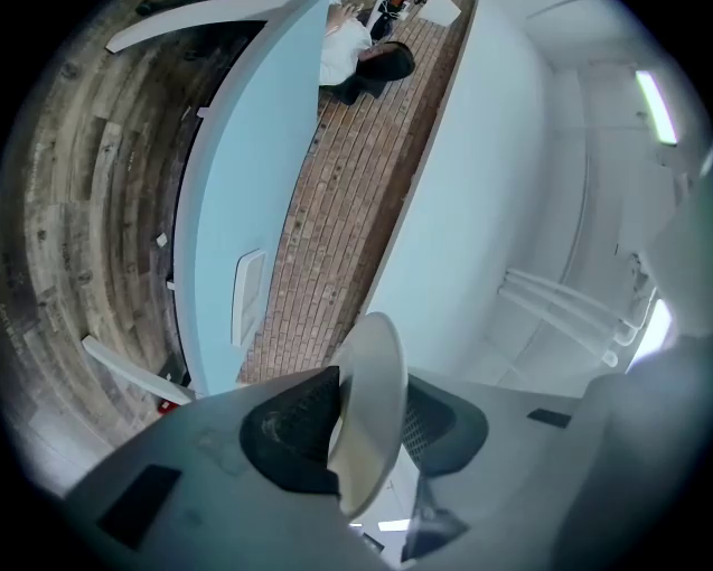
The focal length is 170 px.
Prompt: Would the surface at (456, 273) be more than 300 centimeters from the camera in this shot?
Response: No

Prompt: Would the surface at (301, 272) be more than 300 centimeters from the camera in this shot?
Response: No

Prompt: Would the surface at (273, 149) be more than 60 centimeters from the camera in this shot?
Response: No

